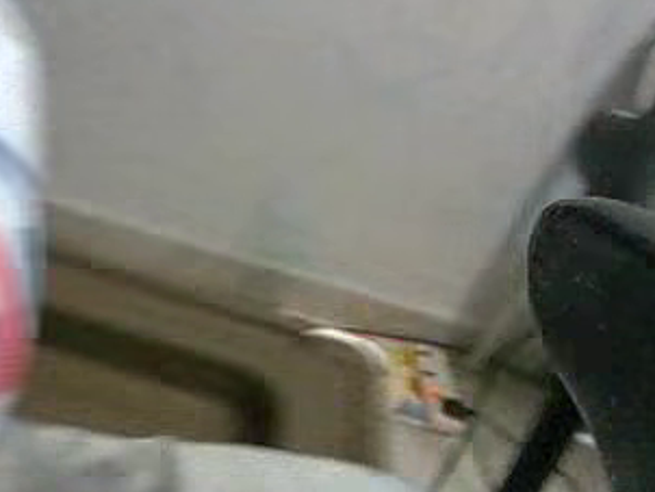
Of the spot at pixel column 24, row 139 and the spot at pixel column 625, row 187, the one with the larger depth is the spot at pixel column 625, row 187.
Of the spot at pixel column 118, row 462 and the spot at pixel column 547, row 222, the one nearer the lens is the spot at pixel column 547, row 222.
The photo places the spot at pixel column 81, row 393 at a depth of 26.4 centimetres.
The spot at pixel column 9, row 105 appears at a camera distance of 21.6 centimetres.
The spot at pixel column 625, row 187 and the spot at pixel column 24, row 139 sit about 47.1 centimetres from each other.
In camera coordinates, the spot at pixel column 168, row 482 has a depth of 18.7 centimetres.
